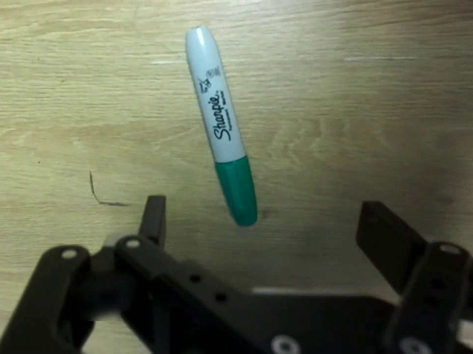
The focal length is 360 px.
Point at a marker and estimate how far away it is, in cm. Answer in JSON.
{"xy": [205, 65], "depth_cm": 22.9}
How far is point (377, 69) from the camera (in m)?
0.230
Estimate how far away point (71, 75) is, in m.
0.252
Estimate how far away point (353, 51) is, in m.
0.227
